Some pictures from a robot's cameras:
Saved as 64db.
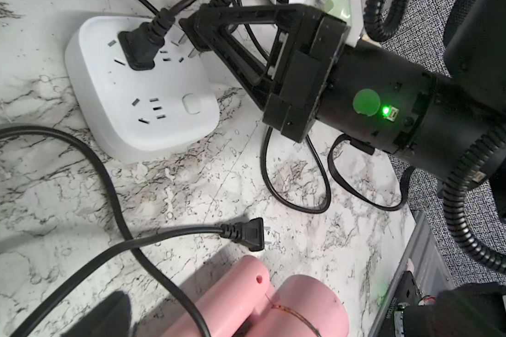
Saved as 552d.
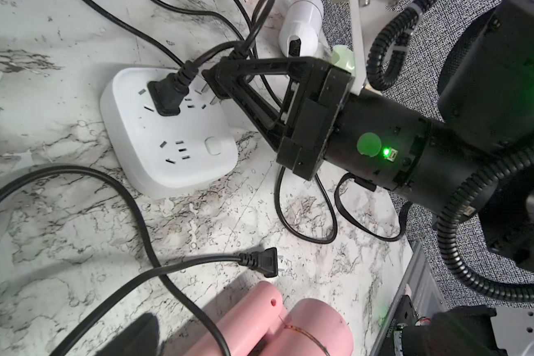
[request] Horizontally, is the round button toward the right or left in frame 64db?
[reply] Right
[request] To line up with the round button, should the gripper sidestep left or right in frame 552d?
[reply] Right
